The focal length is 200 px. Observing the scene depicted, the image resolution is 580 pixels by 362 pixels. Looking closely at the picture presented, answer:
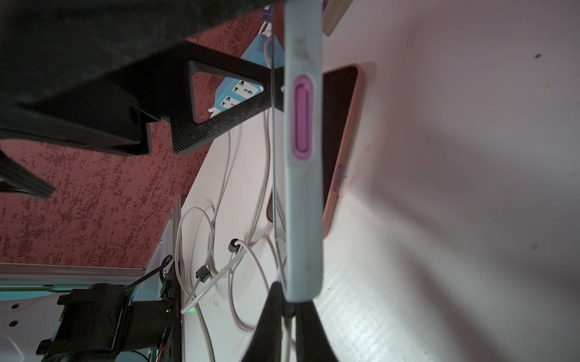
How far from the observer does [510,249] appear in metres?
0.09

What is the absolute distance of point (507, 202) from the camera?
92mm

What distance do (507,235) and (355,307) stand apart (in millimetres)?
86

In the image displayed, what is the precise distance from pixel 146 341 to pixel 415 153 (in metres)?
0.42

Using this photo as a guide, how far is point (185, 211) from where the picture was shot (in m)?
0.50

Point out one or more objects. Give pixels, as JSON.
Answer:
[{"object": "white charging cable", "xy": [287, 335]}]

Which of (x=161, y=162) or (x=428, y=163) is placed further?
(x=161, y=162)

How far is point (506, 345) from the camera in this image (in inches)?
3.23

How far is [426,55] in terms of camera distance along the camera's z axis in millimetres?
140

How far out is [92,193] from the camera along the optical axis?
1.661 feet

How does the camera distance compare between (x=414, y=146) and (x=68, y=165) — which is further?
(x=68, y=165)

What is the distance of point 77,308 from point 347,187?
0.38 meters

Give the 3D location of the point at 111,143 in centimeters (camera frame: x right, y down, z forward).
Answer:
(-7.3, -1.4, 8.6)

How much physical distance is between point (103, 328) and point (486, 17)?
1.587 ft

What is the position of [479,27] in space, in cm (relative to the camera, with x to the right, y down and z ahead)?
(11.4, -8.3, 12.0)

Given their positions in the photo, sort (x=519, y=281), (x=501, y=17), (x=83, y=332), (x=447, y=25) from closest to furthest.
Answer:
1. (x=519, y=281)
2. (x=501, y=17)
3. (x=447, y=25)
4. (x=83, y=332)

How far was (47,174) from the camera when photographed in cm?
45.1

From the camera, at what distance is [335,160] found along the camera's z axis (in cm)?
16.5
